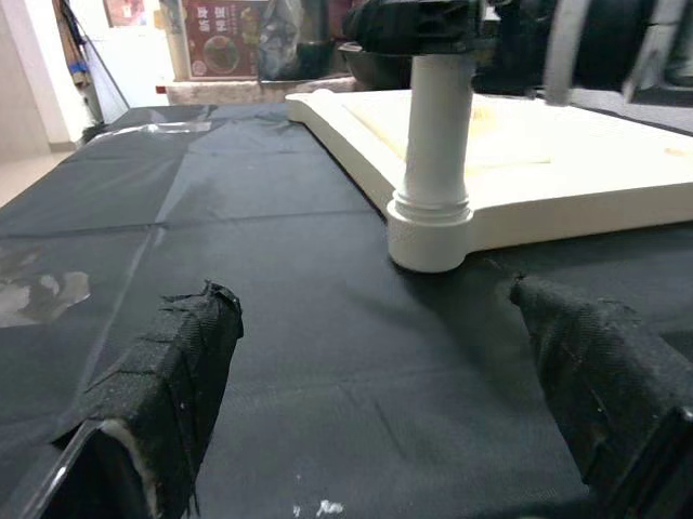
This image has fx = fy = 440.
Figure out the depth difference between pixel (155, 249) and the closer pixel (123, 400)
Use a full sentence. -> With pixel (123, 400) set to zero depth, pixel (155, 249) sits at 10.0 inches.
Figure out the depth difference between pixel (257, 173) and the closer pixel (620, 431)
Use a full sentence. -> With pixel (620, 431) set to zero depth, pixel (257, 173) sits at 15.6 inches.
Figure out the depth difference between pixel (547, 213) and the closer pixel (605, 374)
Use a full sentence. -> With pixel (605, 374) set to zero depth, pixel (547, 213) sits at 8.8 inches.
So how far away from us is pixel (192, 349) in this picture? Use a full sentence. -> Looking through the camera, pixel (192, 349) is about 3.0 inches away.
Between pixel (620, 431) and pixel (155, 249), what's the distance? Use a full sentence. -> The distance of pixel (620, 431) from pixel (155, 249) is about 12.1 inches.
What is the distance between pixel (257, 173) and pixel (192, 349), measured point to point? Use a full sentence. -> The direct distance between pixel (257, 173) and pixel (192, 349) works out to 16.1 inches.
